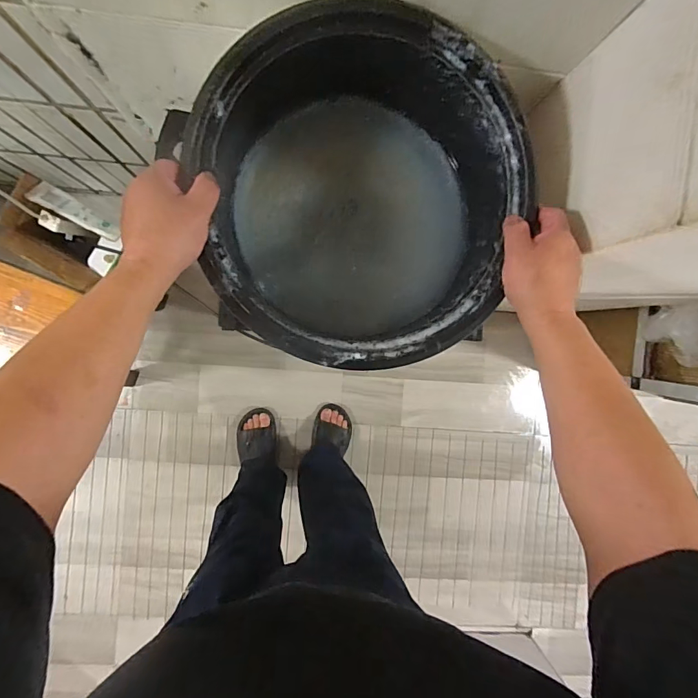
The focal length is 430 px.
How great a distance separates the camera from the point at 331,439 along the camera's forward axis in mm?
1215

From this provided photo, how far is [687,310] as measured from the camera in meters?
0.81

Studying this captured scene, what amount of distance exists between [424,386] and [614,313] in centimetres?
52.2

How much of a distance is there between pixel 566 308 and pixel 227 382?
1.00 meters

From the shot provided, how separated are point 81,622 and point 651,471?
1502 millimetres

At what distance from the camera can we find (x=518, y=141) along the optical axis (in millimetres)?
443

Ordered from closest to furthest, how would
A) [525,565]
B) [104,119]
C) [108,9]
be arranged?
1. [108,9]
2. [104,119]
3. [525,565]

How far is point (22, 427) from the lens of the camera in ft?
0.92

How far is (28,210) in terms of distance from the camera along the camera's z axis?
2.683ft

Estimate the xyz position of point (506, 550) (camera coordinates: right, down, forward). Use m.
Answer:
(0.464, 0.598, 1.307)

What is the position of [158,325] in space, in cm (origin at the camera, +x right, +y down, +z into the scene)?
(-52.2, -6.4, 116.7)

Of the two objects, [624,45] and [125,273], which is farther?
[624,45]

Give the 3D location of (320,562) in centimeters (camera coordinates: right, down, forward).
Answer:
(-4.4, 32.0, 65.3)

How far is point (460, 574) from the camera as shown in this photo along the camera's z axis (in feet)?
4.36

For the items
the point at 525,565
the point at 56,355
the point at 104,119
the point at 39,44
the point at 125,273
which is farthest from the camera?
the point at 525,565

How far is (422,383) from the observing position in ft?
4.21

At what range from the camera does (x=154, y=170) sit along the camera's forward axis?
1.255 feet

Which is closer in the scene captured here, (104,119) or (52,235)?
(104,119)

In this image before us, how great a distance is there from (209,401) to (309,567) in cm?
71.6

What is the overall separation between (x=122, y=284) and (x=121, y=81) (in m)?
0.44

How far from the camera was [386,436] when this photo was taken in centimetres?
128.6

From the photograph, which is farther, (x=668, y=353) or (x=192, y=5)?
(x=668, y=353)

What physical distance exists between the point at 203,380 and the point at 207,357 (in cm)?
6.6
